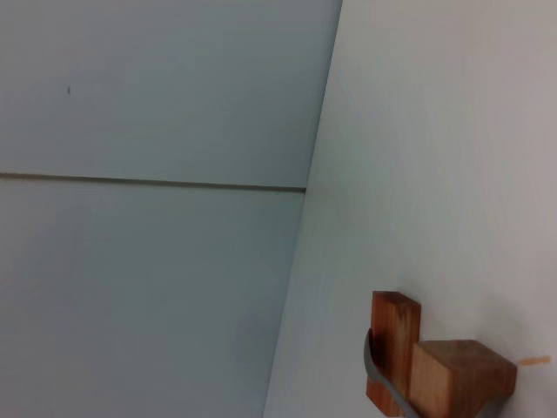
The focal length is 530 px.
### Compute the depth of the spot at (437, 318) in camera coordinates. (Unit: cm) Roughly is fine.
approx. 27 cm

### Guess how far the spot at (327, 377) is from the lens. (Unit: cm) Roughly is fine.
approx. 43 cm

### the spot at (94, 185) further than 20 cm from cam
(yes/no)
yes

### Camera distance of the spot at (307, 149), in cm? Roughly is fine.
approx. 50 cm

